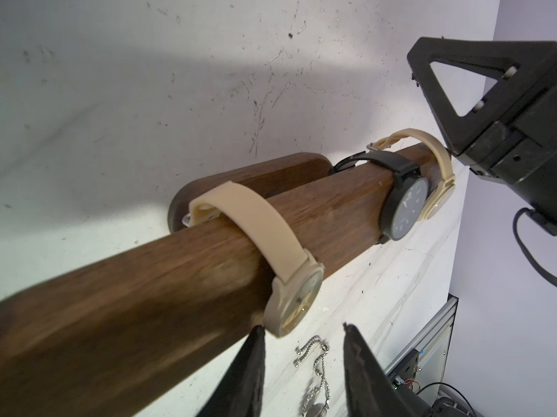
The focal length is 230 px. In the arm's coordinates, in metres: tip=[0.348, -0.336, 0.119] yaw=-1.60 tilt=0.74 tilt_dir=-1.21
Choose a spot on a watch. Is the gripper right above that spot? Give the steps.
Watch: pixel (233, 198)
Where the gripper would land: (297, 328)
Error right in the image ≈ -0.020 m
Error up in the image ≈ 0.054 m
Image right, in the arm's axes = (cos(yaw), sin(yaw)) = (cos(-1.60), sin(-1.60)) = (-0.029, -1.000)
Image up, in the arm's axes = (-sin(yaw), cos(yaw)) = (1.000, -0.029)
Move = error right × image right + error up × image up = -0.020 × (-0.029, -1.000) + 0.054 × (1.000, -0.029) = (0.055, 0.018) m
New position = tip + move = (0.348, -0.336) + (0.055, 0.018) = (0.403, -0.318) m
Length of the move = √(0.055² + 0.018²) = 0.058 m
Lined up (within 0.02 m)? 0.058 ≥ 0.02, so no
